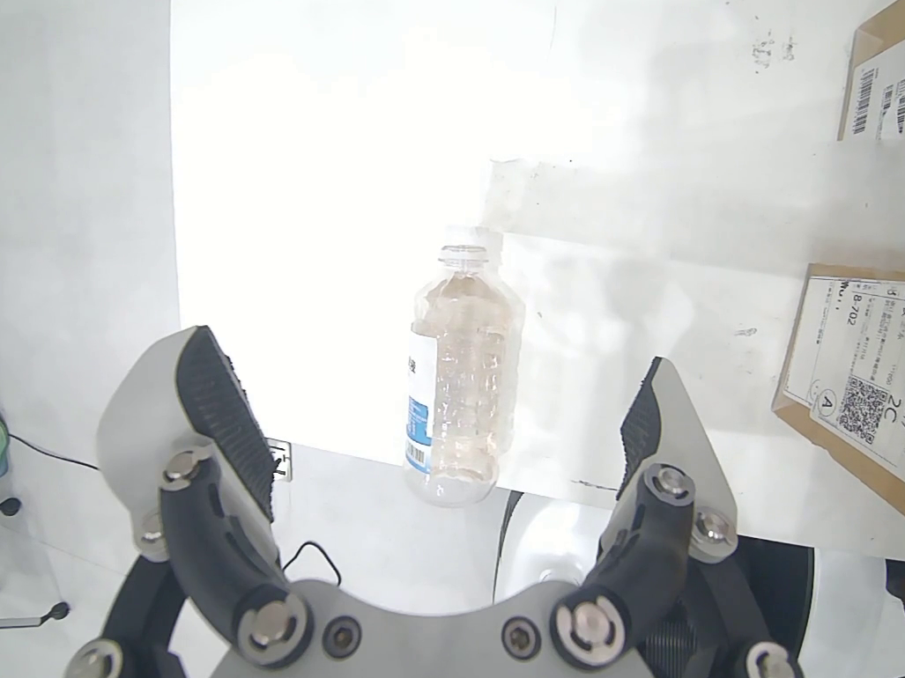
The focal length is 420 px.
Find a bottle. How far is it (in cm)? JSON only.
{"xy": [464, 316], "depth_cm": 22.6}
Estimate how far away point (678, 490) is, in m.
0.09
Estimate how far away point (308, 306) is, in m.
0.33
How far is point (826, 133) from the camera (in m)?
0.23
